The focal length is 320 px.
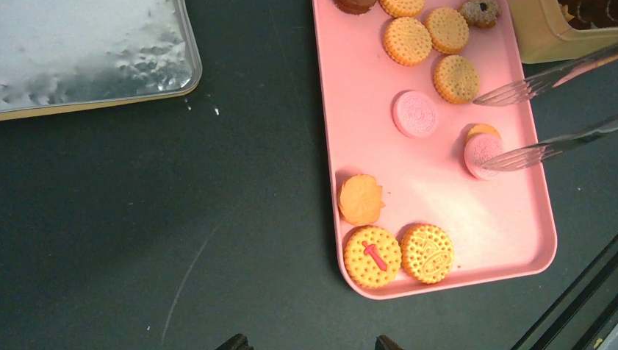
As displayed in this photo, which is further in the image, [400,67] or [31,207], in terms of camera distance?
[400,67]

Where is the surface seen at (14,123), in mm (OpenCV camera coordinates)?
(-201, -35, 218)

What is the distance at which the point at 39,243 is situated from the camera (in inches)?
8.23

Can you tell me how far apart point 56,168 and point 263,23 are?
0.635ft

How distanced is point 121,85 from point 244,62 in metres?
0.094

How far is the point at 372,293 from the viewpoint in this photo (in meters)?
0.246

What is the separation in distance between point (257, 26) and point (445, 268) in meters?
0.259

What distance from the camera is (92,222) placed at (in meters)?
0.219

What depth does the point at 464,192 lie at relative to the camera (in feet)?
0.962

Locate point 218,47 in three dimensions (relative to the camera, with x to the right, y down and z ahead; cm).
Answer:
(-7.4, -10.5, 26.3)

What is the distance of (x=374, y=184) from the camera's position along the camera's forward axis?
0.255 meters

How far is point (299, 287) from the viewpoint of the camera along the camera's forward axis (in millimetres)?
244

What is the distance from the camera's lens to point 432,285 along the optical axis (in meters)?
0.262

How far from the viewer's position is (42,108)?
0.710 feet

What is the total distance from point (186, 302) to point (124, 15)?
22.0 cm

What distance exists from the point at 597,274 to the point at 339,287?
277mm

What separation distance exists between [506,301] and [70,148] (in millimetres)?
378

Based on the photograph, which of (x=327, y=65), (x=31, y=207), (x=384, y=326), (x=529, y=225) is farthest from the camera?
(x=529, y=225)

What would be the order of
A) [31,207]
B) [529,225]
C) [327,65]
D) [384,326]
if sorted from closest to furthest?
1. [31,207]
2. [384,326]
3. [327,65]
4. [529,225]

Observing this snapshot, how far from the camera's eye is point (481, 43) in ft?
1.084

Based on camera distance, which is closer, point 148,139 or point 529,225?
point 148,139

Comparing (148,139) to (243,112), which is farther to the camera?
(243,112)

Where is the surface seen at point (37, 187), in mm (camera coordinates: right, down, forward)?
(-183, 8, 215)
